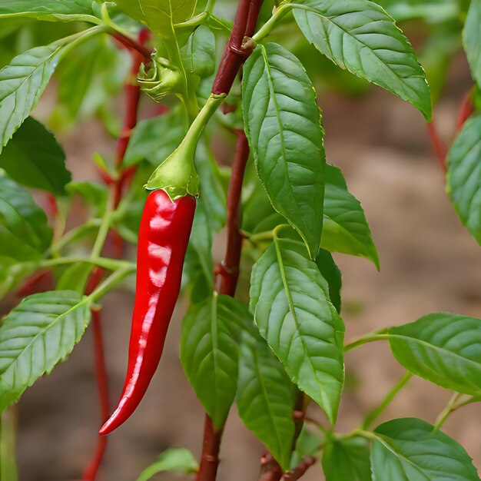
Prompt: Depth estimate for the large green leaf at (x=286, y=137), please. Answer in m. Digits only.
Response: 0.345

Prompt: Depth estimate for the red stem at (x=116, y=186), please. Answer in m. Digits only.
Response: 0.564

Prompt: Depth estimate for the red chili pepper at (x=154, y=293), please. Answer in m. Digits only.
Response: 0.378

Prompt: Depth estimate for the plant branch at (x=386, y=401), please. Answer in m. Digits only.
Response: 0.468

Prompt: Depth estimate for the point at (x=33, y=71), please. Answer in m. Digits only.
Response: 0.376

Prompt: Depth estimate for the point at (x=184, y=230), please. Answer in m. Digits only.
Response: 0.374

